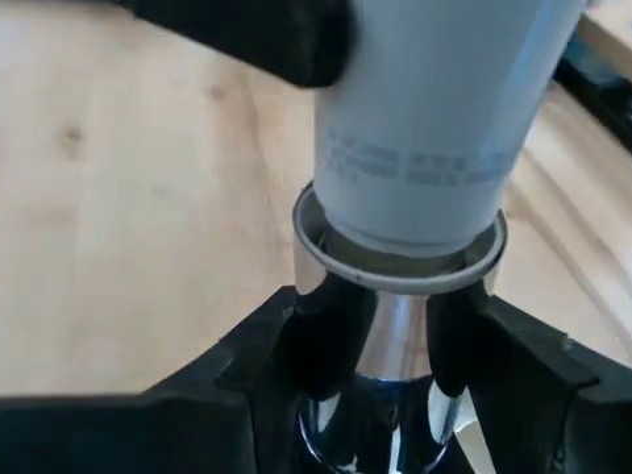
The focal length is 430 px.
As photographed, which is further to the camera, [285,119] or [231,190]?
[285,119]

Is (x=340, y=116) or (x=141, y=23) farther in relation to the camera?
(x=141, y=23)

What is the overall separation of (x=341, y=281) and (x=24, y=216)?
0.861 feet

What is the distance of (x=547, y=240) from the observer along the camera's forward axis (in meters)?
0.333

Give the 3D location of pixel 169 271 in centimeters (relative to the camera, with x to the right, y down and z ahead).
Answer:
(-8.6, 2.1, 25.7)

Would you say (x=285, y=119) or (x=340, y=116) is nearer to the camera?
(x=340, y=116)

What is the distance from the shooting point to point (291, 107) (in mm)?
384

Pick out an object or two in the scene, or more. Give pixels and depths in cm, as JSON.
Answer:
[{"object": "socket", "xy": [385, 310], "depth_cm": 7.2}]

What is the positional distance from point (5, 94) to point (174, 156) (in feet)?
0.446

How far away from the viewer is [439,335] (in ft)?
0.252

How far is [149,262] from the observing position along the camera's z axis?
0.847ft

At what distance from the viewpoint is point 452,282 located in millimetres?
70

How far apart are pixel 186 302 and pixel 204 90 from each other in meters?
0.213

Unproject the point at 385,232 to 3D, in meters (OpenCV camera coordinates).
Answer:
(0.011, -0.001, 0.066)

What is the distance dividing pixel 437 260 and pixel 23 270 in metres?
0.250

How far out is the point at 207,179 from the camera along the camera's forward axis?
0.309 metres

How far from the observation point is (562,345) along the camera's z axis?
0.222 ft

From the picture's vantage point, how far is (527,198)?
0.363 metres
